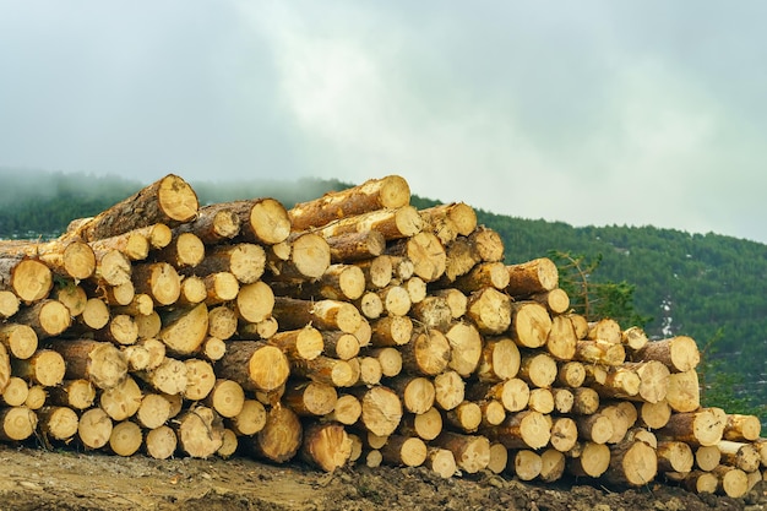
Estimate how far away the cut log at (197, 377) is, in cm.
779.3
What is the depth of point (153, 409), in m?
7.656
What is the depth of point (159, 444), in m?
7.750
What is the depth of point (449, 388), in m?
8.531
